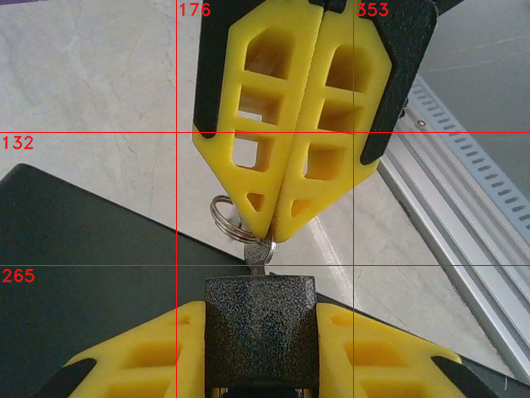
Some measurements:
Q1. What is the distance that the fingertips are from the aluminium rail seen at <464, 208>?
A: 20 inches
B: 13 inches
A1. B

